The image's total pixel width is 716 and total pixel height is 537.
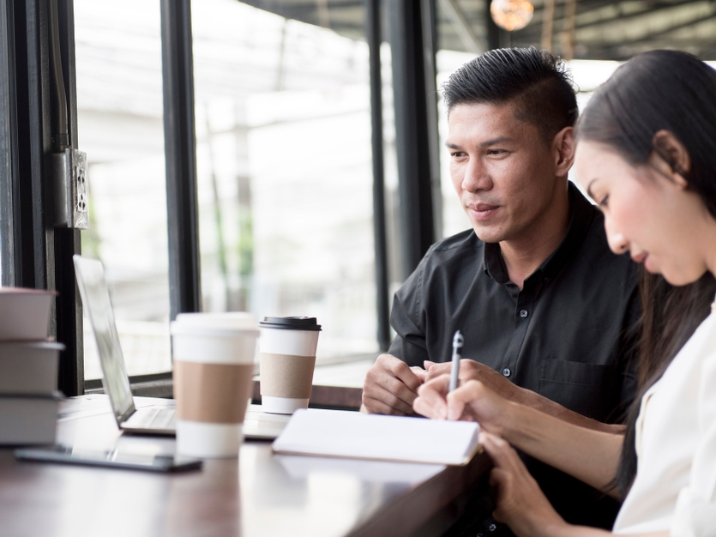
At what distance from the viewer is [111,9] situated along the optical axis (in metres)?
2.06

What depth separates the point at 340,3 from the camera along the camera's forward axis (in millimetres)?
3563

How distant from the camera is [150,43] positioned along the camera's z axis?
2237mm

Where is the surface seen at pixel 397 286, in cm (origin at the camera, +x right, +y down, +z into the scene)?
(20, 9, 403)

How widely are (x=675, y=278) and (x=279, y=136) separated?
2266mm

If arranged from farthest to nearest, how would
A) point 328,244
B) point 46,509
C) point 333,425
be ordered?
point 328,244 → point 333,425 → point 46,509

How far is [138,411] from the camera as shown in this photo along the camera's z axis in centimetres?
133

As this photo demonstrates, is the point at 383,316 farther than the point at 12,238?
Yes

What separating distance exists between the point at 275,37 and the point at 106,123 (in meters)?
1.18

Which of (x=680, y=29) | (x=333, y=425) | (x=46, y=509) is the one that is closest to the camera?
(x=46, y=509)

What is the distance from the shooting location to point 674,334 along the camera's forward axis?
120 centimetres

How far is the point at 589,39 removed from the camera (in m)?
5.87

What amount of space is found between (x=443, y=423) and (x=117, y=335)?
0.57 metres

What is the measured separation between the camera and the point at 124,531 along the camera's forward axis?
2.21ft

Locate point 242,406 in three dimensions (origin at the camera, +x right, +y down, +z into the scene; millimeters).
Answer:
(-135, 160, 955)

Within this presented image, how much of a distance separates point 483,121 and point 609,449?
0.80 m

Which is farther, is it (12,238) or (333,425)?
(12,238)

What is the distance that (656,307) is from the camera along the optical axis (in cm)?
137

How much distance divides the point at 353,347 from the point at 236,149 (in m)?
1.19

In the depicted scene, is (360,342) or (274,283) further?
(360,342)

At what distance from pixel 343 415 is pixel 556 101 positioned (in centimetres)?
103

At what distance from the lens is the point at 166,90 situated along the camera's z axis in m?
2.28

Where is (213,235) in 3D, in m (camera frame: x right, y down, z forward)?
(-0.47, -0.11, 2.66)
